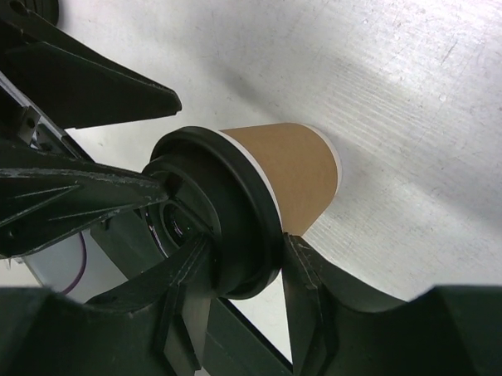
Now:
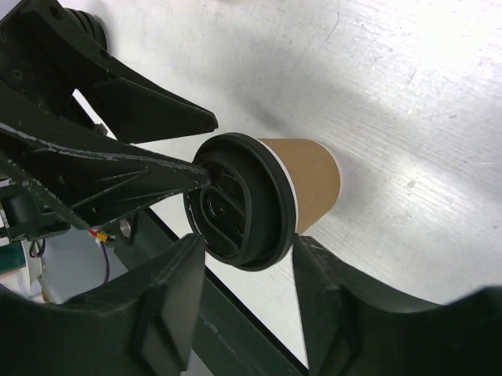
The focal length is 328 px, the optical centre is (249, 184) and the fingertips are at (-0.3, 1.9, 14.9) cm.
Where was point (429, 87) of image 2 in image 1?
[474, 66]
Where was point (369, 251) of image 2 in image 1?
[377, 263]
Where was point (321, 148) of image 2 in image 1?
[317, 139]
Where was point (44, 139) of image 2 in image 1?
out of view
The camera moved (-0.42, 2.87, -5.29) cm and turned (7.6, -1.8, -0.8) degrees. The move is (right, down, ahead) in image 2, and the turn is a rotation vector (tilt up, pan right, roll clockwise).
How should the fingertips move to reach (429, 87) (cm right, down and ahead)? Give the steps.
Same point in image 1: (474, 66)
Lens distortion: small
Corrected for the turn = (474, 66) rotated by (-7.6, 1.8, 0.8) degrees = (482, 114)
Shift in x = 482 − 429 = 53 px
Pixels from centre = 482 − 249 = 233 px
Depth = (focal length × move right − pixels from centre × move ahead) ÷ shift = (328 × (-0.42) − 233 × (-5.29)) ÷ 53 = (-137.76 − (-1232.57)) ÷ 53 = 1094.81 ÷ 53 = 20.7 cm
Right of the camera = (x − centre x) × depth ÷ focal length = (429 − 249) × 20.7 ÷ 328 = 11.4 cm
Down from the camera = (y − centre y) × depth ÷ focal length = (87 − 184) × 20.7 ÷ 328 = -6.1 cm
Offset = (right, down, depth) − fingertips = (11.4, -6.1, 20.7) − (-0.3, 1.9, 14.9) = (11.7, -8.0, 5.8) cm
Would the fingertips close on that exact spot? no
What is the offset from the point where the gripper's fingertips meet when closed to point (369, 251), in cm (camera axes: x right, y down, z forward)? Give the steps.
Same point in image 1: (377, 263)
Lens distortion: small
Corrected for the turn = (377, 263) rotated by (-7.6, 1.8, 0.8) degrees = (393, 314)
Shift in y = 314 − 251 = 63 px
Pixels from centre = 314 − 184 = 130 px
Depth = (focal length × move down − pixels from centre × move ahead) ÷ shift = (328 × 2.87 − 130 × (-5.29)) ÷ 63 = (941.36 − (-687.7)) ÷ 63 = 1629.06 ÷ 63 = 25.9 cm
Right of the camera = (x − centre x) × depth ÷ focal length = (369 − 249) × 25.9 ÷ 328 = 9.5 cm
Down from the camera = (y − centre y) × depth ÷ focal length = (251 − 184) × 25.9 ÷ 328 = 5.3 cm
Offset = (right, down, depth) − fingertips = (9.5, 5.3, 25.9) − (-0.3, 1.9, 14.9) = (9.8, 3.4, 11.0) cm
Would the fingertips close on that exact spot? no
